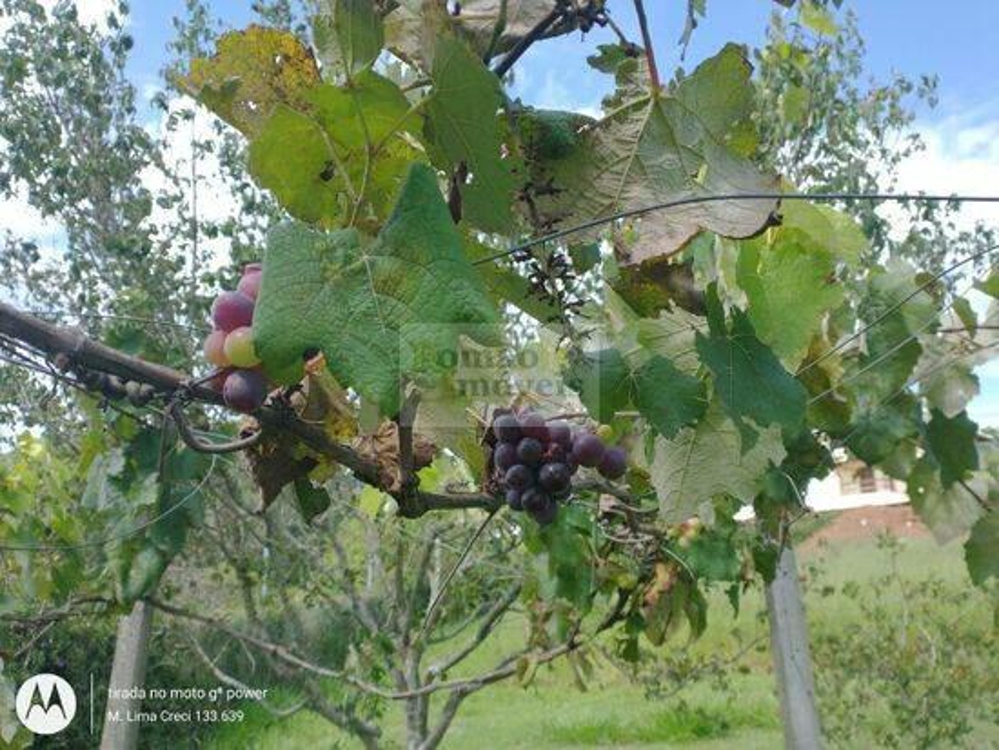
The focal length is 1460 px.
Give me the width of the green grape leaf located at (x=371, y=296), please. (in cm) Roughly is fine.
11 centimeters
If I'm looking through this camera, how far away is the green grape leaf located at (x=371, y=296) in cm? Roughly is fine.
74 centimeters
